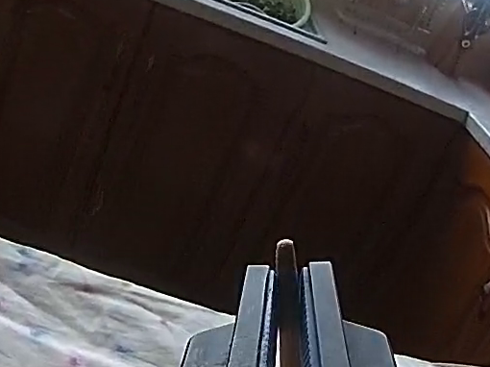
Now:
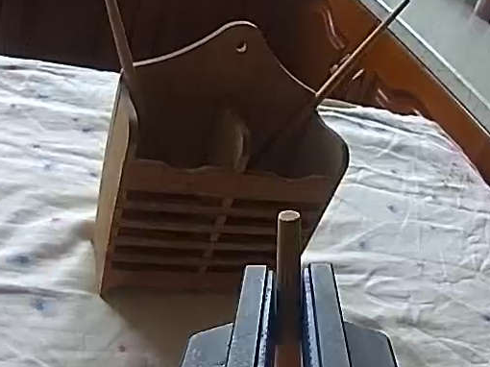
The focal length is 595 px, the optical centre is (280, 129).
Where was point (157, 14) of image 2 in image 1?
[286, 183]
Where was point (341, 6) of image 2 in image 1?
out of view
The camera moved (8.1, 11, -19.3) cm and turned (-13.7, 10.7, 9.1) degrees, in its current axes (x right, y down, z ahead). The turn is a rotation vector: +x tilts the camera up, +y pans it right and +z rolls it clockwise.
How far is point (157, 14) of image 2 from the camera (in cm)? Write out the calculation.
Same point in image 1: (286, 183)
Lens distortion: small
With the camera's turn undone = (286, 183) rotated by (13.7, -10.7, -9.1) degrees = (171, 47)
Parallax in y = 47 - 14 = 33 px
Pixels from centre = 47 - 129 = -82 px
Depth = (focal length * move down - pixels from centre * move ahead) / parallax = (595 * 11 - (-82) * (-19.3)) / 33 = (6545 - 1582.6) / 33 = 4962.4 / 33 = 150.4 cm
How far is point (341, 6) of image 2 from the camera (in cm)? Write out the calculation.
Same point in image 1: out of view, so can't triangulate
Depth by eye ~ 127.6 cm
